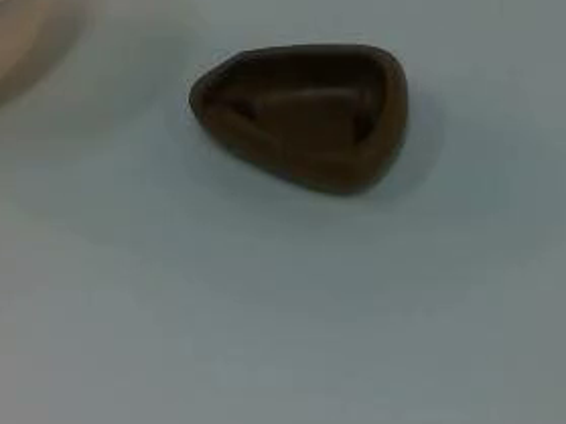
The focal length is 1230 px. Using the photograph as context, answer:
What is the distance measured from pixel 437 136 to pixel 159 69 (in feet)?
0.444

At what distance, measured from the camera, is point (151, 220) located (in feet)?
1.691

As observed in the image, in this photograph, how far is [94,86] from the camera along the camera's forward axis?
573 mm

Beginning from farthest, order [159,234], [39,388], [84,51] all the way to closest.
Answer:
[84,51] > [159,234] > [39,388]

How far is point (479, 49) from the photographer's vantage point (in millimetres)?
573

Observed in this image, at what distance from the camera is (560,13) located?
0.588 meters

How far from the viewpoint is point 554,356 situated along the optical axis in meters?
0.456

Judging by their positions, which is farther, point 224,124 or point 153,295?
point 224,124

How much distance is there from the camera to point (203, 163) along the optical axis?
21.09 inches

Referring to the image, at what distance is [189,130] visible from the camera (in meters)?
0.550

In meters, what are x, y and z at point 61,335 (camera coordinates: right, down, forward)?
(-0.085, 0.048, 0.478)

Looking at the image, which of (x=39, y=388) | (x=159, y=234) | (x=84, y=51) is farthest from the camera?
(x=84, y=51)

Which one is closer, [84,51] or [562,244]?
[562,244]

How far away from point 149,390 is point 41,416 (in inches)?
1.57

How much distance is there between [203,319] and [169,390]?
0.034 m

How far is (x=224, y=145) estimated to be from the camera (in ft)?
1.744

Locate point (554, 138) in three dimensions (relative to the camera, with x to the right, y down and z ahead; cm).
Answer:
(11.7, -3.2, 53.1)

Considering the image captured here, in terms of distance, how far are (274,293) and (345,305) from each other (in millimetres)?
29

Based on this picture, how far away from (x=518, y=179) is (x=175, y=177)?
0.146 meters

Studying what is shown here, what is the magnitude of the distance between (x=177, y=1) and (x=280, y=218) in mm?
154

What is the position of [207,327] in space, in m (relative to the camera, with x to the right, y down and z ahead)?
(-0.029, 0.045, 0.475)

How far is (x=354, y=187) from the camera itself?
20.09 inches

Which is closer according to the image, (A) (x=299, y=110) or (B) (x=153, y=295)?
(B) (x=153, y=295)
